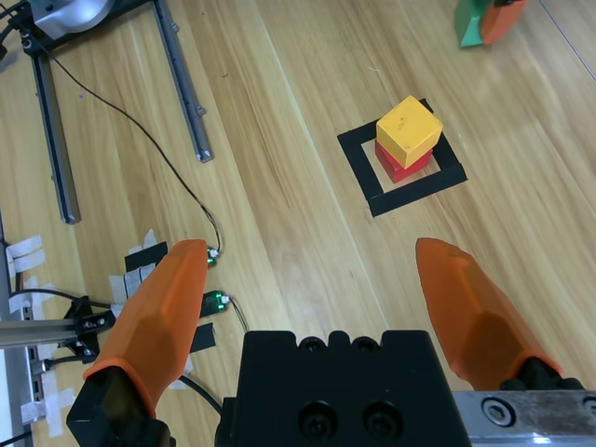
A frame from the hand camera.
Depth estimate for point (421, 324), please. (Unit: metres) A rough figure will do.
The estimated depth of point (421, 324) from the camera is 0.35 metres.
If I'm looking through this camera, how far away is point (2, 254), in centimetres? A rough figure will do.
Point (2, 254) lies at roughly 47 centimetres from the camera.
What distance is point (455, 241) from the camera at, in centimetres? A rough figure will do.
In camera coordinates, point (455, 241) has a depth of 36 centimetres.
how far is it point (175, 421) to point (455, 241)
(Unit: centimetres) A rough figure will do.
Straight-line distance, point (175, 421) to point (455, 241): 34 centimetres.
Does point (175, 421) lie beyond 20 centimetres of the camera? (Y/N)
Y
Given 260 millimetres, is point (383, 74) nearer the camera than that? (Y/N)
N
